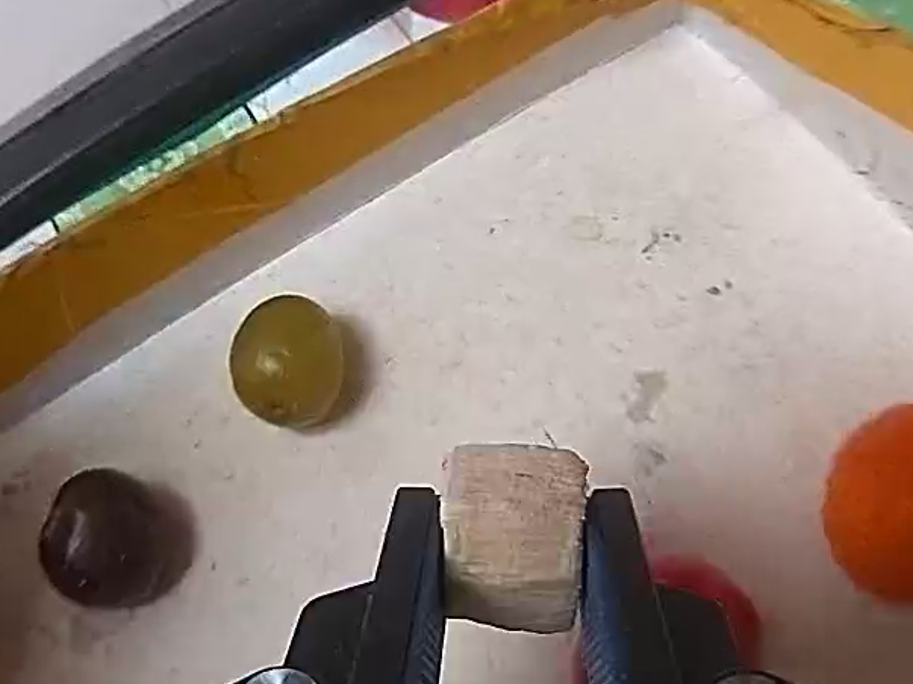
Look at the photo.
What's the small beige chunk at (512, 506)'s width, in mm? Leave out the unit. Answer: 16
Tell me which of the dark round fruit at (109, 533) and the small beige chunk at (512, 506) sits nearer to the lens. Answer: small beige chunk
